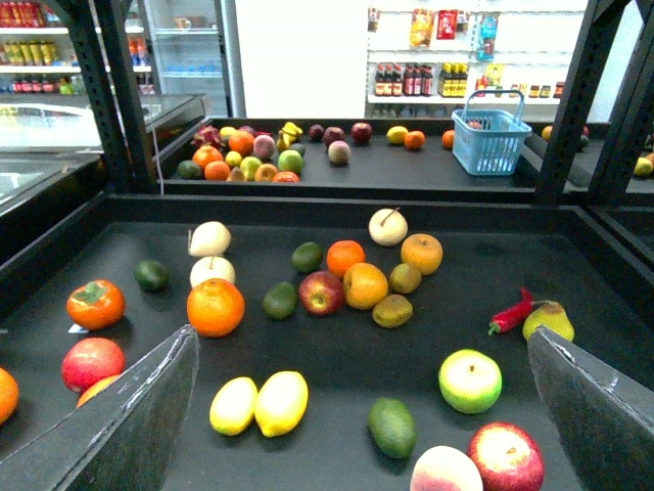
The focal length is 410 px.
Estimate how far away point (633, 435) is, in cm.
7.0
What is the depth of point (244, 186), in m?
1.07
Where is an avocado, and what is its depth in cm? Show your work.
Position in the image: (391, 428)
Edge pixels: (377, 399), (407, 457)
Size in the image = √((407 − 377)² + (457 − 399)²) = 65 px
True size ≈ 7.7 cm
Depth = focal length × true size / size in the image = 410 × 7.7 / 65 = 48.6 cm
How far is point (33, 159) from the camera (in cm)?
100.3
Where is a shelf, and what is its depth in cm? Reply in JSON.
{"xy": [101, 257], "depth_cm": 90.1}
